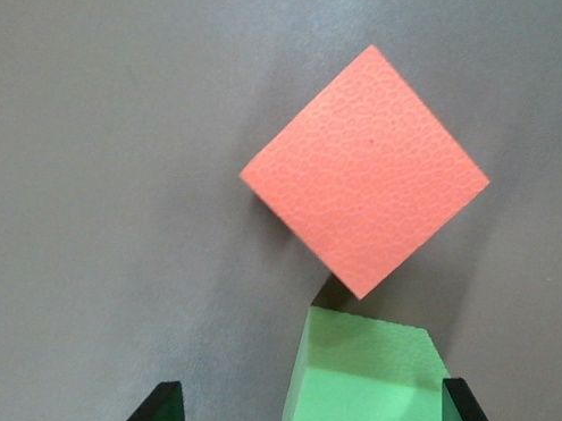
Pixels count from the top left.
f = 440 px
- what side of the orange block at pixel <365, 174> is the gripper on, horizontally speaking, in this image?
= left
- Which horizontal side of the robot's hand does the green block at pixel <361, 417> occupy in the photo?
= right
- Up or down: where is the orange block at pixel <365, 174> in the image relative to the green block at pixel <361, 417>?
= up
